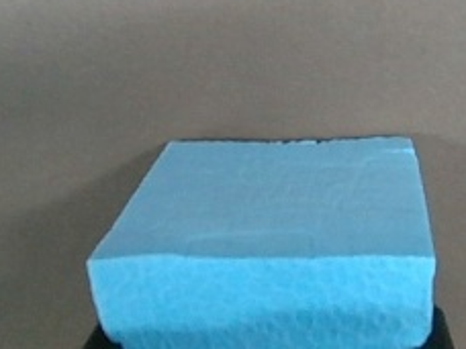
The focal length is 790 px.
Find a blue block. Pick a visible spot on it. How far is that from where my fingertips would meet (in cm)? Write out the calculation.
Where the fingertips would meet: at (273, 345), depth ≈ 16.4 cm
Blue block: at (264, 270), depth ≈ 13.6 cm
Ahead = object depth - fingertip depth = 13.6 - 16.4 = -2.8 cm
Right of the fingertips ≈ 0.0 cm
Down from the fingertips ≈ -2.3 cm
Distance = √(ahead² + right² + down²) = √((-2.8)² + 0.0² + (-2.3)²) = 3.6 cm
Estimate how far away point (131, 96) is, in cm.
19.2
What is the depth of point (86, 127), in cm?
19.3
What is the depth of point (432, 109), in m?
0.19
